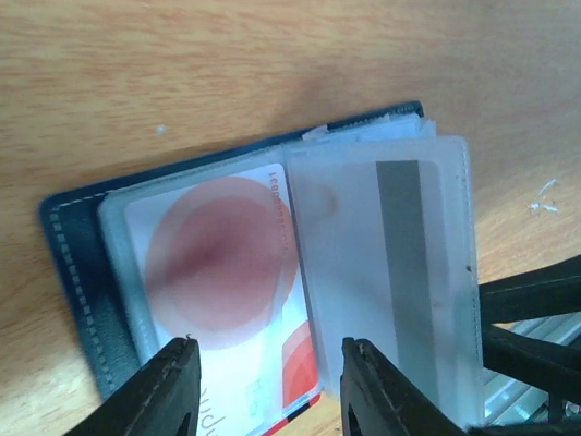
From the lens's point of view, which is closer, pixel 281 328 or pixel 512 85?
pixel 281 328

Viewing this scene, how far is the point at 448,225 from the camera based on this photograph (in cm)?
10.8

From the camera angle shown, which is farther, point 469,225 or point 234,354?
point 234,354

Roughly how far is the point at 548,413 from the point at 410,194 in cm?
28.0

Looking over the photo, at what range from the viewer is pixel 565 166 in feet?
0.994

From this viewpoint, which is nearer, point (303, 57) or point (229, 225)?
point (229, 225)

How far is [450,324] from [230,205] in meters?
0.070

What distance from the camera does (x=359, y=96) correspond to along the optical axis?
0.171 meters

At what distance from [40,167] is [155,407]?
0.229 ft

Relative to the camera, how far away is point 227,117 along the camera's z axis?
0.135 metres

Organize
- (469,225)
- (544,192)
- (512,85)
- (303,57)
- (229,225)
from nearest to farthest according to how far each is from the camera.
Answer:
(469,225) → (229,225) → (303,57) → (512,85) → (544,192)

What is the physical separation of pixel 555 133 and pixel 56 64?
0.975 ft

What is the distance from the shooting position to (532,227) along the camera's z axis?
0.283 meters

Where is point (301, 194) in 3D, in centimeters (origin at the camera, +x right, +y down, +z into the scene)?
(0.3, -0.8, 14.0)

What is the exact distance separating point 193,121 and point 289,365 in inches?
3.51

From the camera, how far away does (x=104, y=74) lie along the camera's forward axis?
0.363 ft

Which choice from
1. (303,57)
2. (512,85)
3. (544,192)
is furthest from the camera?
(544,192)

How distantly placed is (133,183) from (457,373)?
10.1cm

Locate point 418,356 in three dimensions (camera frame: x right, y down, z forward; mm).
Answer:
(36, 40, 124)

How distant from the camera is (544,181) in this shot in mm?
285

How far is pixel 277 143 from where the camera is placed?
0.475 ft

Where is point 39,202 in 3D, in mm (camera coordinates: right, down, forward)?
(-64, -4, 104)

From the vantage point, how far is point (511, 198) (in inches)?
10.24
